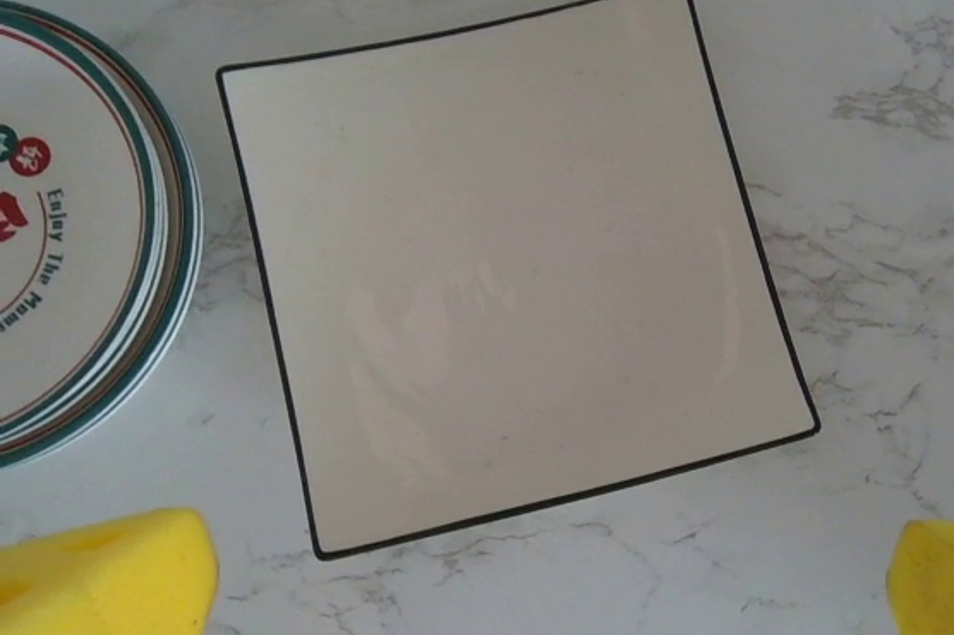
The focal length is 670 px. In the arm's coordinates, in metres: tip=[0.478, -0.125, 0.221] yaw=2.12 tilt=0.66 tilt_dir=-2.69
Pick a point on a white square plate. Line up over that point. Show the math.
White square plate: pixel (524, 302)
Spot straight below the gripper: (522, 473)
Error right in the picture: about 0.000 m
Error up in the picture: about 0.075 m
Picture right, in the arm's axes = (cos(yaw), sin(yaw)) = (cos(2.12), sin(2.12)) = (-0.522, 0.853)
Picture up, in the arm's axes = (-sin(yaw), cos(yaw)) = (-0.853, -0.522)
Move = error right * picture right + error up * picture up = 0.000 * (-0.522, 0.853) + 0.075 * (-0.853, -0.522) = (-0.064, -0.039) m
Goal = tip + move = (0.478, -0.125) + (-0.064, -0.039) = (0.414, -0.164) m
Distance to move = sqrt((-0.064)^2 + (-0.039)^2) = 0.075 m
Already lined up (within 0.02 m)? 0.075 >= 0.02, so no
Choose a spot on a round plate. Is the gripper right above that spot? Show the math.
Round plate: pixel (78, 169)
Spot straight below the gripper: (522, 473)
Error right in the picture: about -0.183 m
Error up in the picture: about 0.122 m
Picture right, in the arm's axes = (cos(yaw), sin(yaw)) = (cos(2.12), sin(2.12)) = (-0.522, 0.853)
Picture up, in the arm's axes = (-sin(yaw), cos(yaw)) = (-0.853, -0.522)
Move = error right * picture right + error up * picture up = -0.183 * (-0.522, 0.853) + 0.122 * (-0.853, -0.522) = (-0.009, -0.220) m
Goal = tip + move = (0.478, -0.125) + (-0.009, -0.220) = (0.469, -0.345) m
Distance to move = sqrt((-0.009)^2 + (-0.220)^2) = 0.220 m
Lined up (within 0.02 m)? 0.220 >= 0.02, so no
